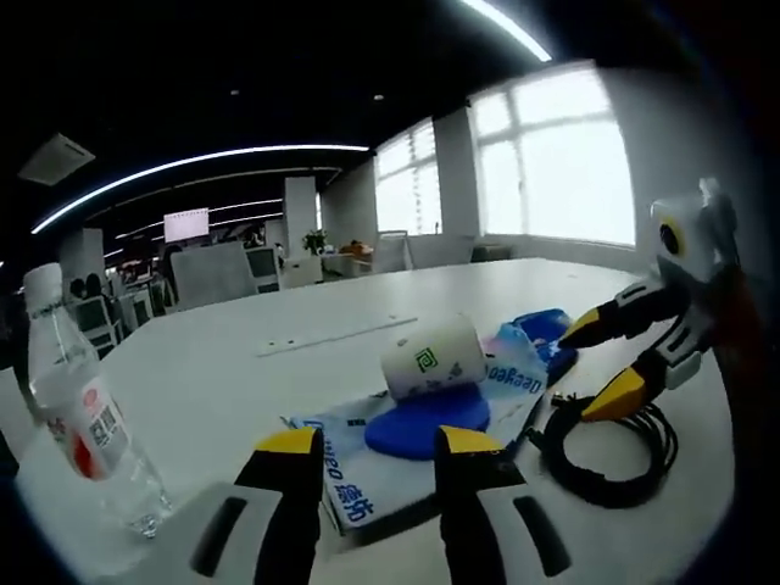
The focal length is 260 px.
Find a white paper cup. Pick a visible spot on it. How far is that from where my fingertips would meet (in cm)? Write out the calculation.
Where the fingertips would meet: at (379, 410), depth ≈ 12.4 cm
White paper cup: at (440, 358), depth ≈ 20.4 cm
Forward = object depth − fingertip depth = 20.4 − 12.4 = 8.0 cm
Right of the fingertips ≈ 4.8 cm
Down from the fingertips ≈ -1.1 cm
Distance = √(forward² + right² + down²) = √(8.0² + 4.8² + (-1.1)²) = 9.4 cm
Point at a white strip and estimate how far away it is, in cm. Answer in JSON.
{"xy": [204, 157], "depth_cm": 277.3}
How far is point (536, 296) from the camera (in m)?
0.584
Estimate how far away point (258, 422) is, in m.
0.214
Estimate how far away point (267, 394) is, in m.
0.263
